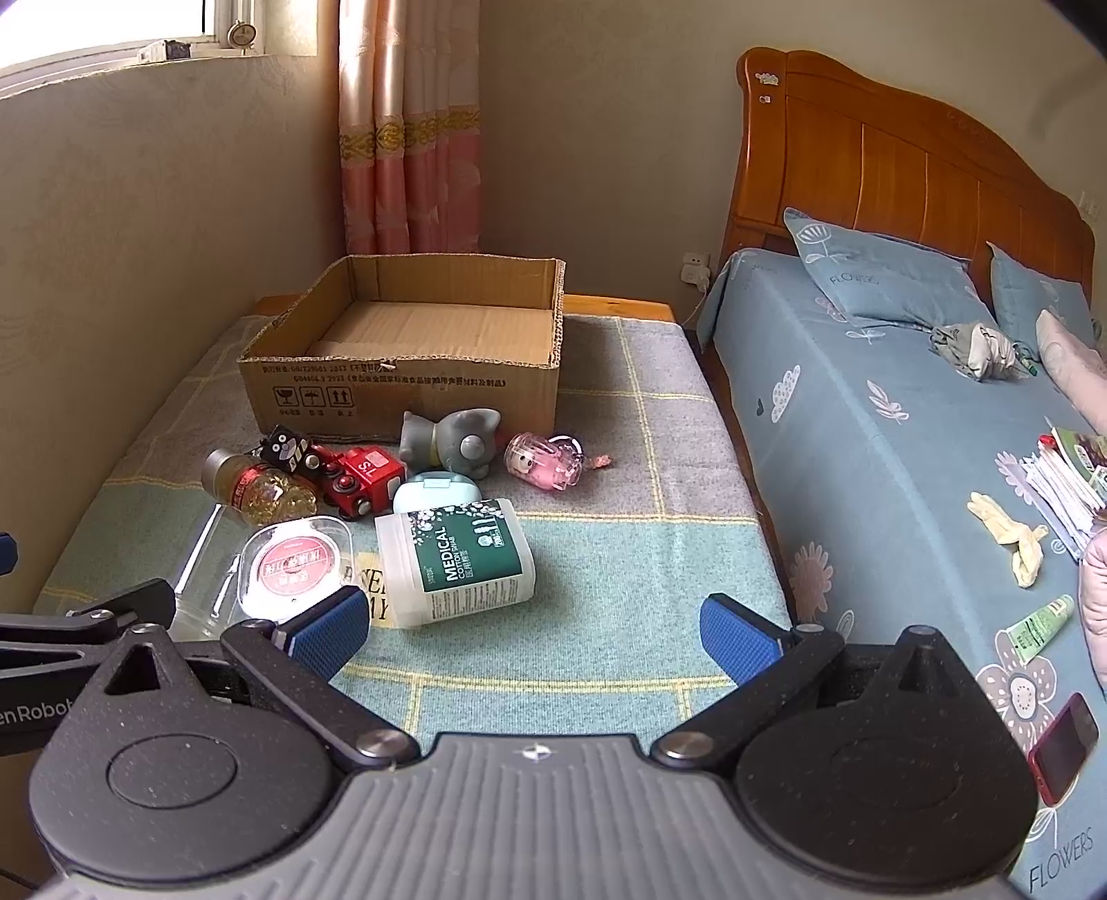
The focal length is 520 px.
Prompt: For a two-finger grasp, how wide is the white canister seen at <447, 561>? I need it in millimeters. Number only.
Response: 82

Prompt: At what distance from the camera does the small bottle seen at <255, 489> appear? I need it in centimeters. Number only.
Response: 30.7

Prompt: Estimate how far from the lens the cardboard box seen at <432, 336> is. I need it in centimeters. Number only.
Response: 51.0

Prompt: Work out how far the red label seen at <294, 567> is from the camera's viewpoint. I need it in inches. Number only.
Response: 10.5

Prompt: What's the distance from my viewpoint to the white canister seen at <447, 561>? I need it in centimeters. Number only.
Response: 27.5

